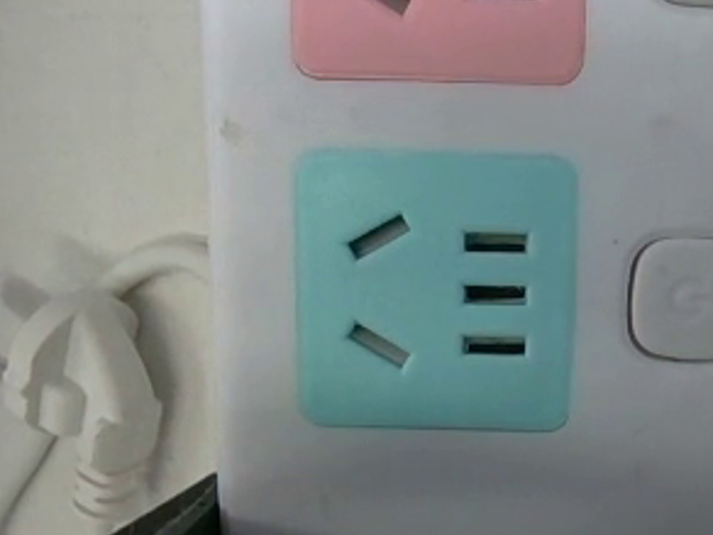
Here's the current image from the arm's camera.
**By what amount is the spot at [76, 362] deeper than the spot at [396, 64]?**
roughly 0.109 meters

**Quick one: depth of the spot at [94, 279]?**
roughly 0.243 meters

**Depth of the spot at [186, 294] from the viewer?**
roughly 0.223 meters

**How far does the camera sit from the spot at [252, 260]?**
roughly 0.123 meters

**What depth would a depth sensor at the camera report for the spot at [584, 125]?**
roughly 0.114 meters

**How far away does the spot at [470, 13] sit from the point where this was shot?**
roughly 0.115 meters

